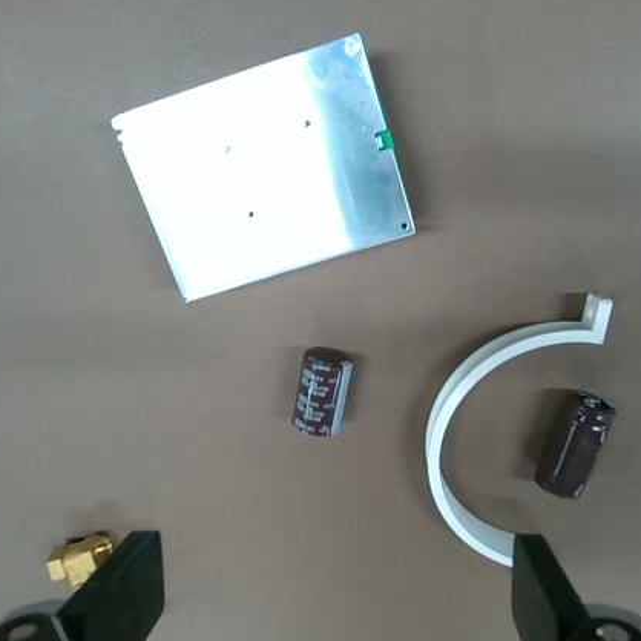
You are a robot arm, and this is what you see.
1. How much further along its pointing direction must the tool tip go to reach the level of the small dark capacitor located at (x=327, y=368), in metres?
Approx. 0.180 m.
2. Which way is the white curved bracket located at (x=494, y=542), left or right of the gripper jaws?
Pretty sure it's right.
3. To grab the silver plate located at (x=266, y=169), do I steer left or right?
Left.
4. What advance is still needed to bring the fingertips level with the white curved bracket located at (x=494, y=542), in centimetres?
Approx. 21.7 cm.
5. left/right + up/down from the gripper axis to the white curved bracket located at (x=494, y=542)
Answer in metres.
It's 0.088 m to the right and 0.089 m down.
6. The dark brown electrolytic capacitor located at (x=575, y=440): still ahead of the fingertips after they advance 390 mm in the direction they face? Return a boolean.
False
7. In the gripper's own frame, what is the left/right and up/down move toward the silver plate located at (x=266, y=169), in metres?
The alignment correction needed for the silver plate located at (x=266, y=169) in the tool frame is 0.044 m to the left and 0.136 m up.
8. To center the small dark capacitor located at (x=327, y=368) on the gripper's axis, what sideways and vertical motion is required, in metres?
To center the small dark capacitor located at (x=327, y=368) on the tool axis, the gripper moves 0.017 m to the left and 0.031 m up.
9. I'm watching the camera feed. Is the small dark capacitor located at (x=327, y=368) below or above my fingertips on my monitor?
In the 2D image, the small dark capacitor located at (x=327, y=368) is above the fingertips.
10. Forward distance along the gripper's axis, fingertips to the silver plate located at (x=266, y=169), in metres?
0.145 m ahead.
